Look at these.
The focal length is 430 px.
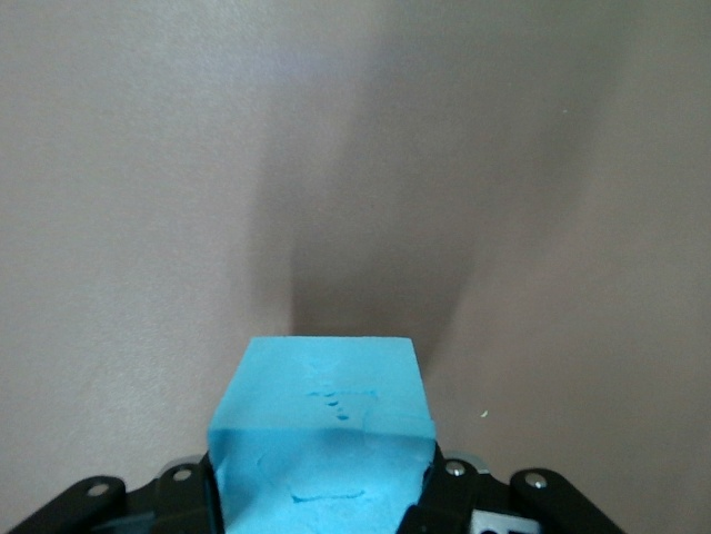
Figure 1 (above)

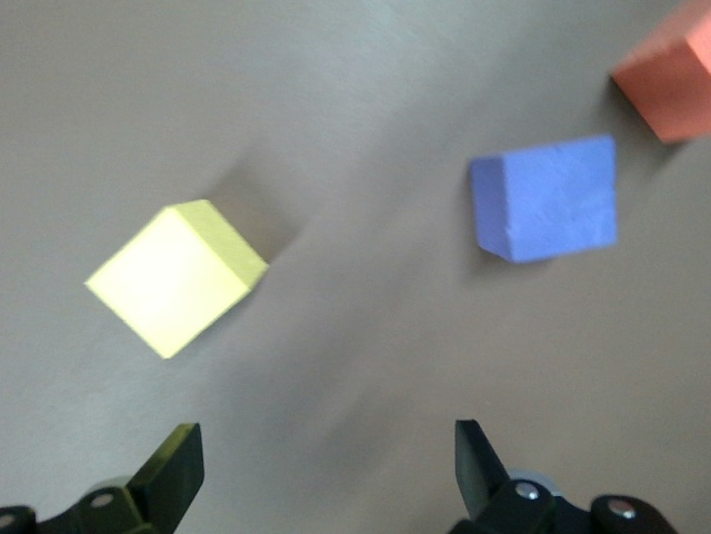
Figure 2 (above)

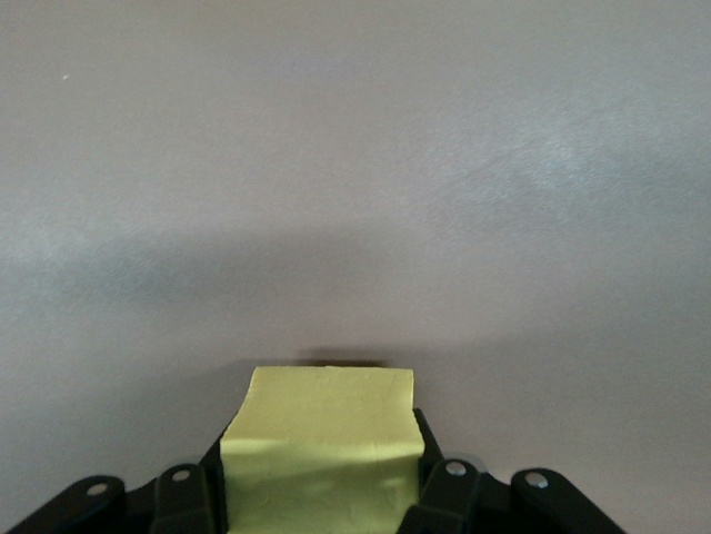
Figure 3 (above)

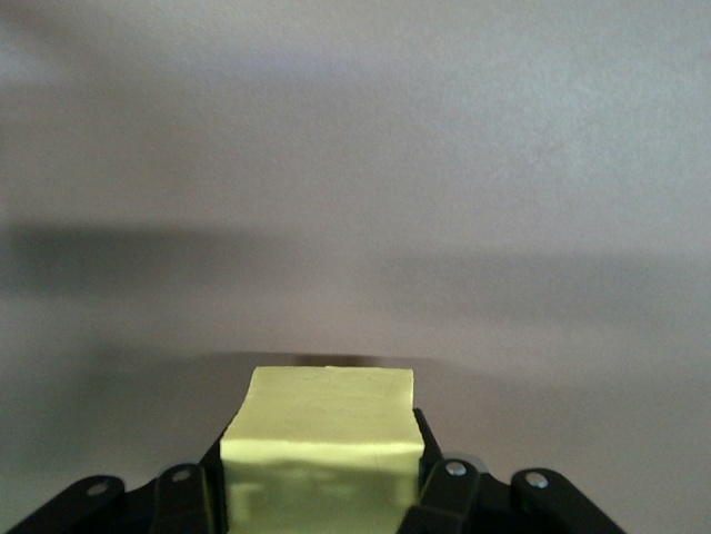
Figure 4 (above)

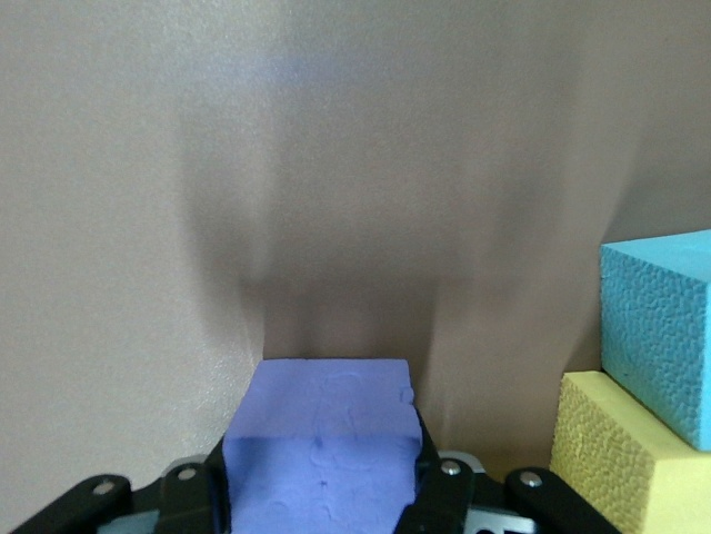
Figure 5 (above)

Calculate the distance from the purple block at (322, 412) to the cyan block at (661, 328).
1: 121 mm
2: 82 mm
1
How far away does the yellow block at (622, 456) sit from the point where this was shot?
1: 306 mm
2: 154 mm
2
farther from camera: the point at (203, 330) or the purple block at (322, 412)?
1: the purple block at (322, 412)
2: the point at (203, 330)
2
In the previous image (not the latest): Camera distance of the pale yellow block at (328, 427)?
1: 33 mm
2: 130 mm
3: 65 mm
2
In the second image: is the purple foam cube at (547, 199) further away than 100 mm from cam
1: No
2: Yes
2
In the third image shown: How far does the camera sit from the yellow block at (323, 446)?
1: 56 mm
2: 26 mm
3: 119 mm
3
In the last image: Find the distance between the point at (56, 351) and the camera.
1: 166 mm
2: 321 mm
1
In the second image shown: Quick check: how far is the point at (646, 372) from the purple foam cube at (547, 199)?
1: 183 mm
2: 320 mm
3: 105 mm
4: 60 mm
1
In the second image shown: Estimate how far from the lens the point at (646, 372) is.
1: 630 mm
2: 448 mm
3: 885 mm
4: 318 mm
4
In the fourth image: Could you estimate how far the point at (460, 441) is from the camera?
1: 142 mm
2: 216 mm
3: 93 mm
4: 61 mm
2
